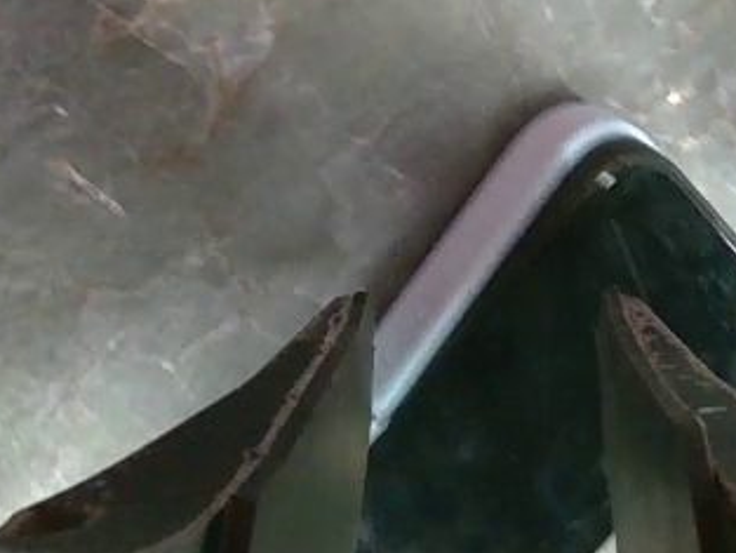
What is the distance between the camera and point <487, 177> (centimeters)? 17.1
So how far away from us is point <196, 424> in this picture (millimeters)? 99
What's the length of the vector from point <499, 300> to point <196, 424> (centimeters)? 8.1
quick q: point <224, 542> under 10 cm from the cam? yes
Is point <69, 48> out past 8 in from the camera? no
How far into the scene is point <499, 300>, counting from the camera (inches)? 6.7
